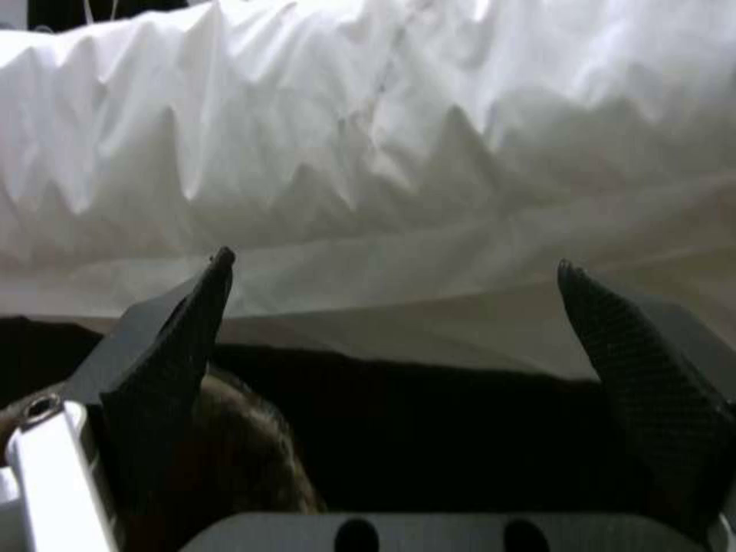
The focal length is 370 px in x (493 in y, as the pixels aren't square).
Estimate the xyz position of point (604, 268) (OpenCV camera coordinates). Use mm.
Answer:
(115, -3, 180)

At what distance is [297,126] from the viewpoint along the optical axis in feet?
0.651

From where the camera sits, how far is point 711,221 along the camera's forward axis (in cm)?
16.3

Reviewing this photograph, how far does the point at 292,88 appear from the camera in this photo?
20.2 cm

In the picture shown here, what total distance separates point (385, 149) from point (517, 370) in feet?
0.409

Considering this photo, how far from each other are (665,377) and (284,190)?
0.169 meters

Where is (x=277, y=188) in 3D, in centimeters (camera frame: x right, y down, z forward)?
(-4.9, -3.6, 20.0)

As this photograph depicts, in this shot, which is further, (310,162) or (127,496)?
(310,162)

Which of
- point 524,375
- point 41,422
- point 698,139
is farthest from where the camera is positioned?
point 524,375

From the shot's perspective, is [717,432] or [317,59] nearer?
[717,432]

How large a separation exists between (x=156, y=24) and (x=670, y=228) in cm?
29.4

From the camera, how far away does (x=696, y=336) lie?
0.263 feet

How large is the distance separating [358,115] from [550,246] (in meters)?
0.108

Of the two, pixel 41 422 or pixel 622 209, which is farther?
pixel 622 209

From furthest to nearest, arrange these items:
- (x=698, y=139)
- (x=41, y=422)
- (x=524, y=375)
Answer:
1. (x=524, y=375)
2. (x=698, y=139)
3. (x=41, y=422)

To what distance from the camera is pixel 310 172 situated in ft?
0.640

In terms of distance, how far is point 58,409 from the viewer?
0.067m

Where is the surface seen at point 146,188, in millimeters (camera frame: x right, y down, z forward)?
(-132, -39, 220)

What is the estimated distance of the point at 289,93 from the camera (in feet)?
0.663

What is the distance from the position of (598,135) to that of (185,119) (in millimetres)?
216

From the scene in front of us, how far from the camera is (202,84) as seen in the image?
0.213 m

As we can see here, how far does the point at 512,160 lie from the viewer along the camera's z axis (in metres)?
0.173

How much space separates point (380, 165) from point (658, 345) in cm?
13.2
